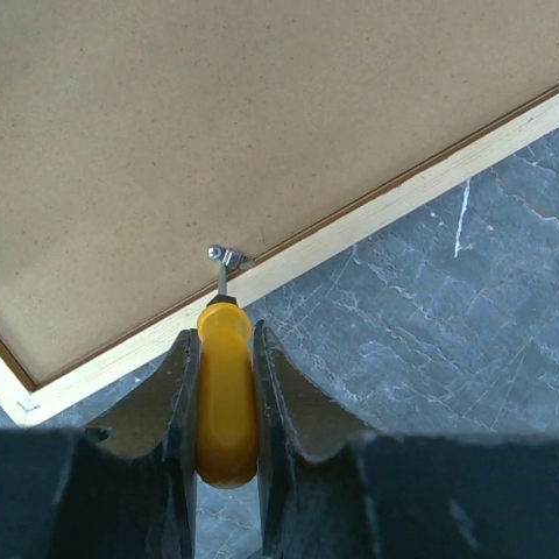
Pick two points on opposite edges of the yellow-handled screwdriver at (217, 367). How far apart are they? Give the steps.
True size ≈ 1.1 cm
Opposite edges: (199, 367), (250, 367)
Size in the image = 250 - 199 = 51 px
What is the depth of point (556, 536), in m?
0.030
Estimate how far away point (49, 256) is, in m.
0.230
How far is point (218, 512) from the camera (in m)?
0.073
